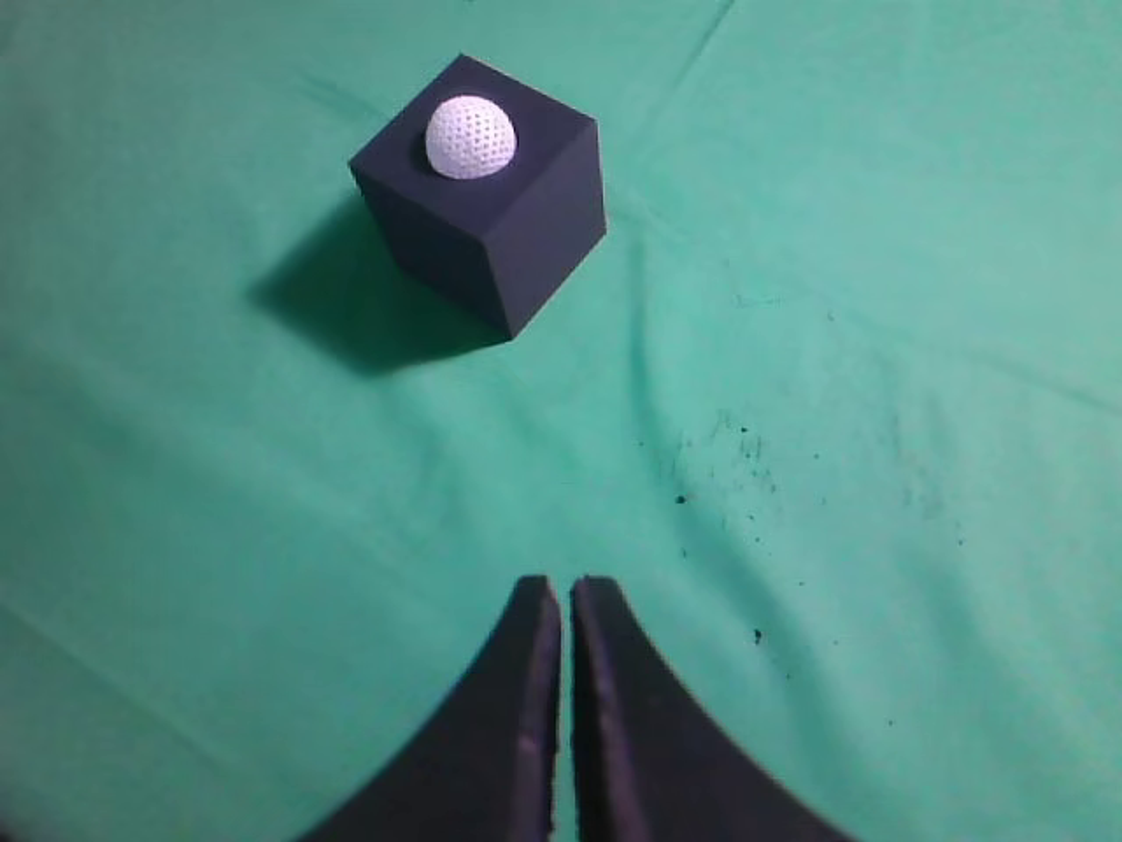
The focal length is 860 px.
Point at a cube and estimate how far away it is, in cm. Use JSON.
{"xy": [493, 241], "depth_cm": 36.4}
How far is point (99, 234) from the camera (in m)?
0.496
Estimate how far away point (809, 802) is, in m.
0.322
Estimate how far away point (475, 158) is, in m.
0.369
